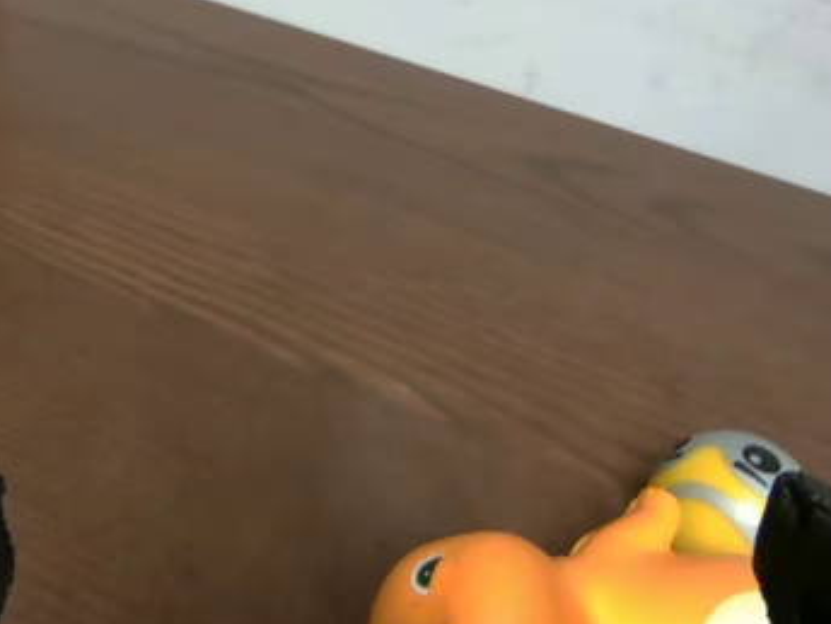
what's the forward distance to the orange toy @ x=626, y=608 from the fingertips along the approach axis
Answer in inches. approximately 2.9 inches
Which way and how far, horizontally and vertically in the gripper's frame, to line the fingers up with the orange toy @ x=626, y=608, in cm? right: 6.9 centimetres / down: 10.9 centimetres
